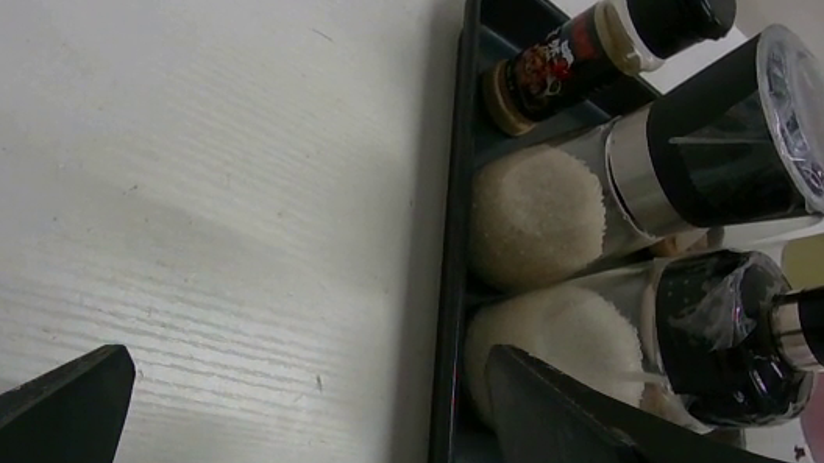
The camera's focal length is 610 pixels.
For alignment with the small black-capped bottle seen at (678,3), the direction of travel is right.
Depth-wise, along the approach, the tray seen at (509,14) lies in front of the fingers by 23.9 centimetres.
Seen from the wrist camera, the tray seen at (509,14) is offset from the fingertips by 10.3 centimetres right.
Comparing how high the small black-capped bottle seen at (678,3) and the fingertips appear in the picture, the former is higher.
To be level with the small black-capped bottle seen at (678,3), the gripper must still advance 15.5 centimetres.
